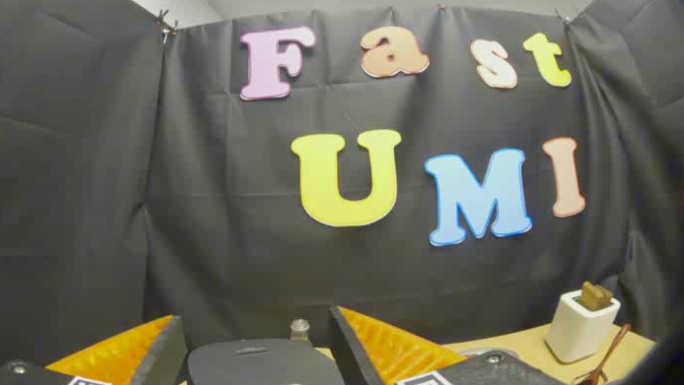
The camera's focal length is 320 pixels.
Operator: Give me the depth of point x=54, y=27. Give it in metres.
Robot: 0.519 metres or so.
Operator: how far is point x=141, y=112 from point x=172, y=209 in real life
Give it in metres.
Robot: Roughly 0.443 metres.
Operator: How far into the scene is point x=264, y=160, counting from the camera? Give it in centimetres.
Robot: Depth: 98.1 centimetres.
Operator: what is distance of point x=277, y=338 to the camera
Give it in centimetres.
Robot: That's 91.0 centimetres.
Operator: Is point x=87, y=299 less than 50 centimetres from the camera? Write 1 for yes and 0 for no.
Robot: 0
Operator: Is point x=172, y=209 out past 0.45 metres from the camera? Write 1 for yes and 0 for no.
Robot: 1
